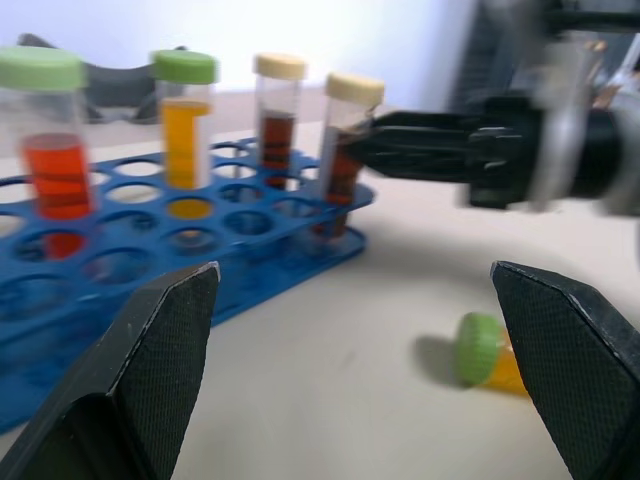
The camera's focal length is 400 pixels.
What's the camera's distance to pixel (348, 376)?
0.189 metres
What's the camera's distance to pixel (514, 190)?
0.206 metres
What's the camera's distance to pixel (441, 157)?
0.209 metres
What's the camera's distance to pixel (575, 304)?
0.070 metres
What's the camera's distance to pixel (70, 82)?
0.168 metres
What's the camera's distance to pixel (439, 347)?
0.213 metres
